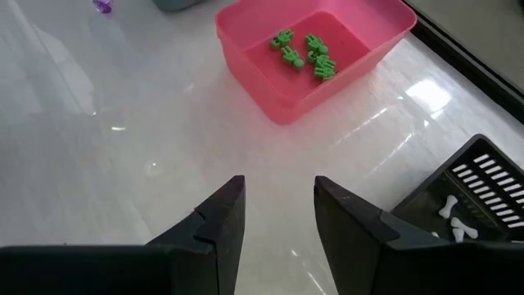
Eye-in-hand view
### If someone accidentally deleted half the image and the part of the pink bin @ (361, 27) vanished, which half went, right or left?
right

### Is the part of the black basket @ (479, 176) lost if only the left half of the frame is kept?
yes

